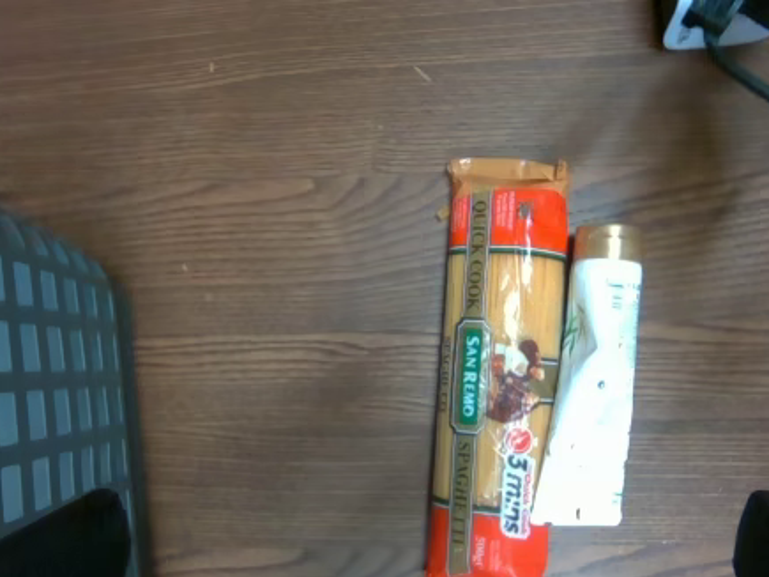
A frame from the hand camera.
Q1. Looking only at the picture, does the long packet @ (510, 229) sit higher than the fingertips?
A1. yes

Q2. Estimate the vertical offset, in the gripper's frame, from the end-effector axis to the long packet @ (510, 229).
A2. 4.9 centimeters down

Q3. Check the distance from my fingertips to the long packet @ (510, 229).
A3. 33.3 centimeters

